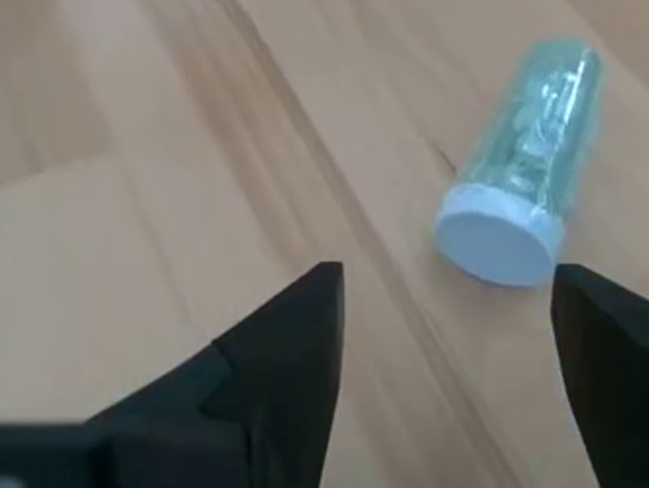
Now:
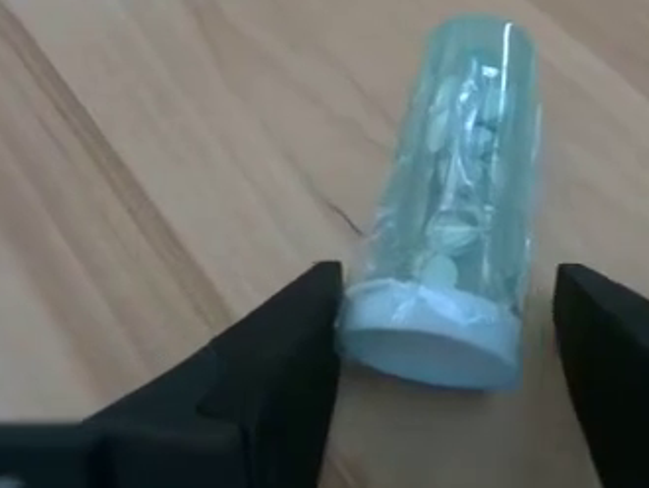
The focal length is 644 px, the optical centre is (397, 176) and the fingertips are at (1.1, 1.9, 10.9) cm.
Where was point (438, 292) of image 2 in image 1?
[509, 195]
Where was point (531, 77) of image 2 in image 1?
[597, 90]
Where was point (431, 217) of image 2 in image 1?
[509, 163]
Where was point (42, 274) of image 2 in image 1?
[238, 165]
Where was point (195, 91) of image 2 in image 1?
[348, 57]
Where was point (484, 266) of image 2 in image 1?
[543, 196]
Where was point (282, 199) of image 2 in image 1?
[401, 137]
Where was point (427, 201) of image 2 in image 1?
[506, 156]
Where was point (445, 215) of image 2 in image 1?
[519, 164]
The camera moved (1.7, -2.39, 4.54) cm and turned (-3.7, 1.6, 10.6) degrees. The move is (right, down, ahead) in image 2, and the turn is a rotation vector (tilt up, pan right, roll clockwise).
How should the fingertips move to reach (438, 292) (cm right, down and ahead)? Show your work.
In image 1: (509, 195)
Lens distortion: small
With the camera's turn undone = (509, 195) rotated by (3.7, -1.6, -10.6) degrees = (489, 134)
Shift in y = 134 - 292 = -158 px
Pixels from centre = 134 - 176 = -42 px
Depth = (focal length * move down - pixels from centre * move ahead) / shift = (644 * (-2.39) - (-42) * 4.54) / (-158) = (-1539.16 - (-190.68)) / (-158) = -1348.48 / (-158) = 8.5 cm
Right of the camera = (x - centre x) * depth / focal length = (438 - 397) * 8.5 / 644 = 0.5 cm
Down from the camera = (y - centre y) * depth / focal length = (292 - 176) * 8.5 / 644 = 1.5 cm
From the fingertips = (right, down, depth) - fingertips = (0.5, 1.5, 8.5) - (1.1, 1.9, 10.9) = (-0.6, -0.4, -2.4) cm
Would the fingertips close on that exact spot? maybe
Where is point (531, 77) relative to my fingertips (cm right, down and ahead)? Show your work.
In image 1: (597, 90)
Lens distortion: small
With the camera's turn undone = (597, 90) rotated by (3.7, -1.6, -10.6) degrees = (557, 14)
Shift in y = 14 - 77 = -63 px
Pixels from centre = 14 - 176 = -162 px
Depth = (focal length * move down - pixels from centre * move ahead) / shift = (644 * (-2.39) - (-162) * 4.54) / (-63) = (-1539.16 - (-735.48)) / (-63) = -803.68 / (-63) = 12.8 cm
Right of the camera = (x - centre x) * depth / focal length = (531 - 397) * 12.8 / 644 = 2.7 cm
Down from the camera = (y - centre y) * depth / focal length = (77 - 176) * 12.8 / 644 = -2.0 cm
From the fingertips = (right, down, depth) - fingertips = (2.7, -2.0, 12.8) - (1.1, 1.9, 10.9) = (1.6, -3.9, 1.9) cm
Would the fingertips close on that exact spot? no
